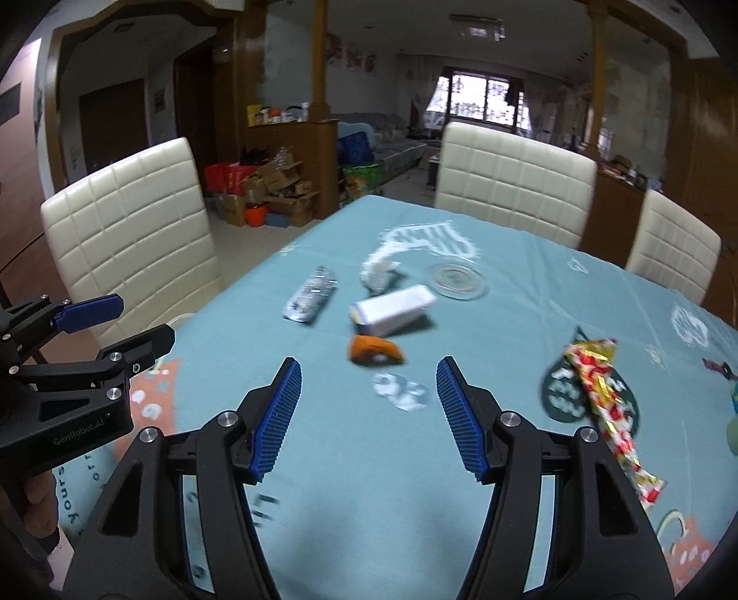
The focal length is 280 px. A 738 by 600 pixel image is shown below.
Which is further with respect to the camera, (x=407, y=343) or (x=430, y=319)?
(x=430, y=319)

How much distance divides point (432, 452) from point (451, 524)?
61 mm

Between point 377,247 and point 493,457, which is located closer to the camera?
point 493,457

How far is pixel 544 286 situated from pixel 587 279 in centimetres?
12.8

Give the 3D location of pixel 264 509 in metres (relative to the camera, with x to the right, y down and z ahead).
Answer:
(-0.073, 0.148, 0.147)

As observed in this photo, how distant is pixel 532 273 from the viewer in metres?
0.396

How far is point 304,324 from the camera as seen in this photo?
0.977 ft

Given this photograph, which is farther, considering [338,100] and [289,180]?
[338,100]

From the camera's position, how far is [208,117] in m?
2.513

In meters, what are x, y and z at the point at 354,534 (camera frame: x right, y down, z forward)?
(-0.009, 0.157, 0.139)

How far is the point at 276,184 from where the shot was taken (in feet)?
6.867

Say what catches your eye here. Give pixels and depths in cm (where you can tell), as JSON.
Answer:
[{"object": "red-yellow wrapper", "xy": [604, 397]}, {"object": "crumpled white tissue", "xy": [379, 268], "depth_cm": 32.0}, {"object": "silver blister pack", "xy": [312, 294], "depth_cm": 30.2}, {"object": "orange scrap", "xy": [374, 350], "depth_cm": 24.9}, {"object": "small white box", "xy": [392, 310], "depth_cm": 28.0}, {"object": "teal tablecloth", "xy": [369, 485], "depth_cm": 17.0}]

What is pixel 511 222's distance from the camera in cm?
62.2

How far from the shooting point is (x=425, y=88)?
4.440 meters

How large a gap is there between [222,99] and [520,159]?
8.723 feet

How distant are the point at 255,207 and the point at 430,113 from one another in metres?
4.396

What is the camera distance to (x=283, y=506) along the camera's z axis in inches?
5.96

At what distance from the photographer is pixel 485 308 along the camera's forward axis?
327 millimetres
